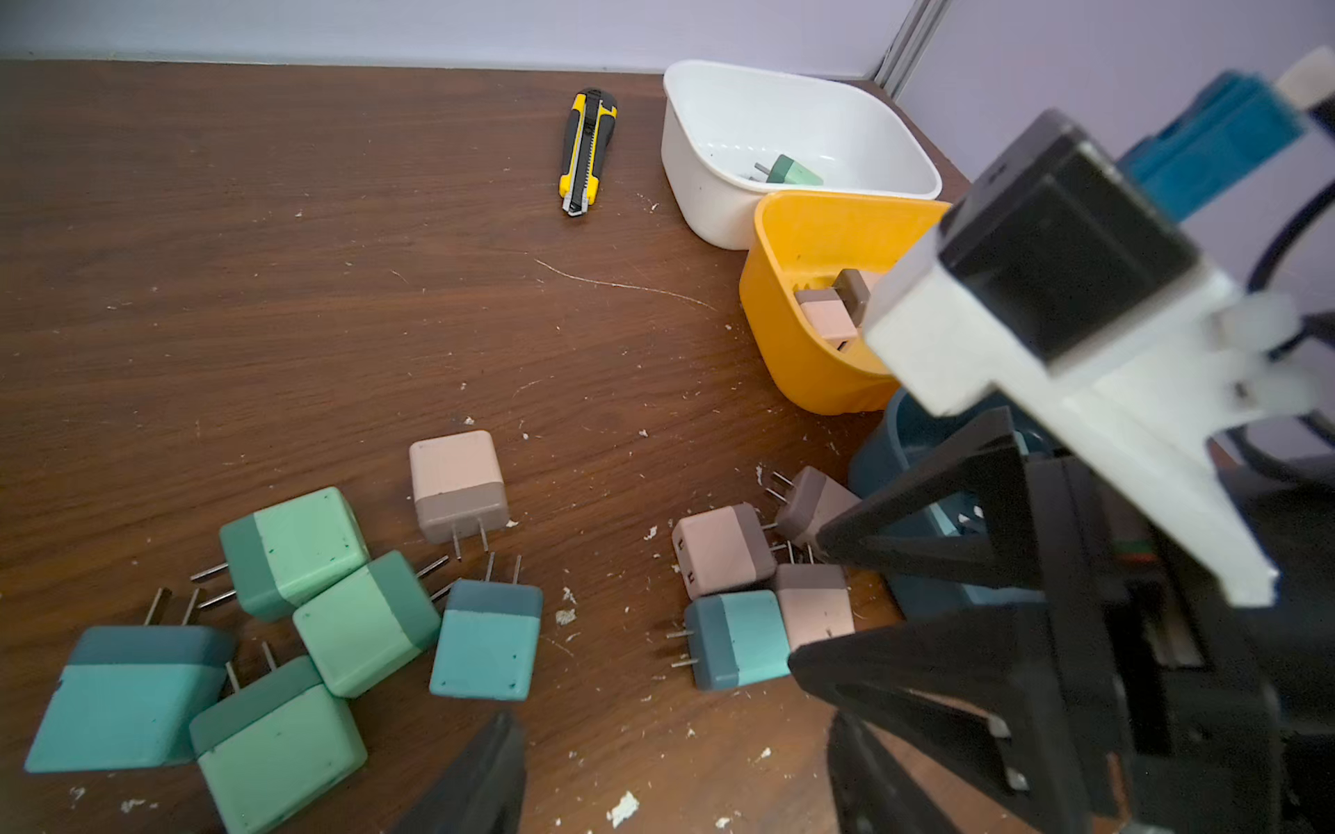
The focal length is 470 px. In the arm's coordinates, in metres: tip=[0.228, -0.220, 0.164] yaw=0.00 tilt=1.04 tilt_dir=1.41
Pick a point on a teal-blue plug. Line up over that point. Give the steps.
Teal-blue plug: at (141, 679)
Going straight down, the gripper lands at: (584, 744)
Error right in the picture ≈ -0.168 m
Error up in the picture ≈ 0.018 m
Picture right, in the arm's axes = (cos(yaw), sin(yaw)) = (cos(0.00), sin(0.00)) = (1.000, 0.000)
Picture up, in the arm's axes = (-sin(yaw), cos(yaw)) = (0.000, 1.000)
Move = error right × picture right + error up × picture up = -0.168 × (1.000, 0.000) + 0.018 × (0.000, 1.000) = (-0.168, 0.018) m
New position = tip + move = (0.228, -0.220) + (-0.168, 0.018) = (0.060, -0.202) m
Distance to move = √((-0.168)² + 0.018²) = 0.169 m
Lined up before the move (within 0.02 m)? 0.169 ≥ 0.02, so no
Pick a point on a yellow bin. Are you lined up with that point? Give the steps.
Yellow bin: at (822, 233)
Going straight down, the gripper lands at: (584, 744)
Error right in the picture ≈ 0.159 m
Error up in the picture ≈ 0.338 m
Picture right, in the arm's axes = (cos(yaw), sin(yaw)) = (cos(0.00), sin(0.00)) = (1.000, 0.000)
Picture up, in the arm's axes = (-sin(yaw), cos(yaw)) = (0.000, 1.000)
Move = error right × picture right + error up × picture up = 0.159 × (1.000, 0.000) + 0.338 × (0.000, 1.000) = (0.159, 0.338) m
New position = tip + move = (0.228, -0.220) + (0.159, 0.338) = (0.387, 0.118) m
Distance to move = √(0.159² + 0.338²) = 0.374 m
Lined up (within 0.02 m)? 0.374 ≥ 0.02, so no
